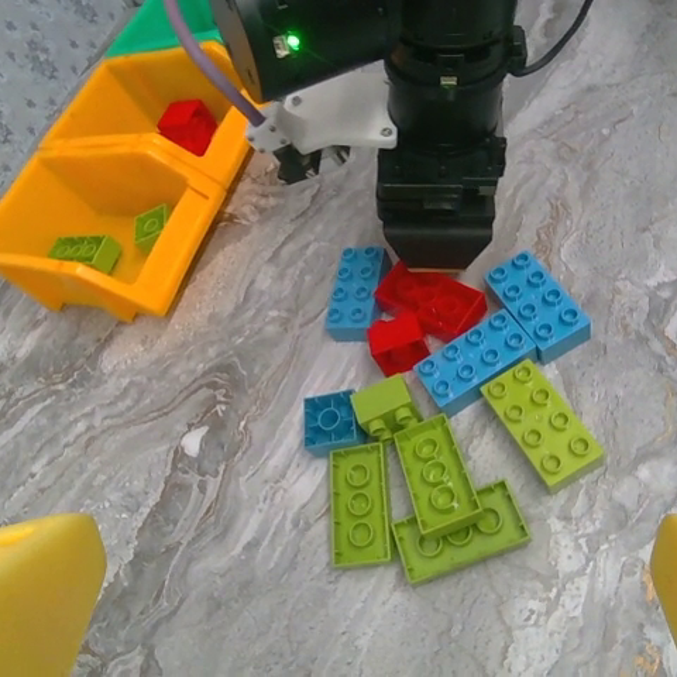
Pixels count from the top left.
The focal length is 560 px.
In this photo, the way the light blue brick near (353, 310) must go, left or right, to reach the lime green brick near (560, 447) is right.
To reach the studded blue brick near (453, 374), the lime green brick near (560, 447) would have to move horizontally in the image, toward the left.
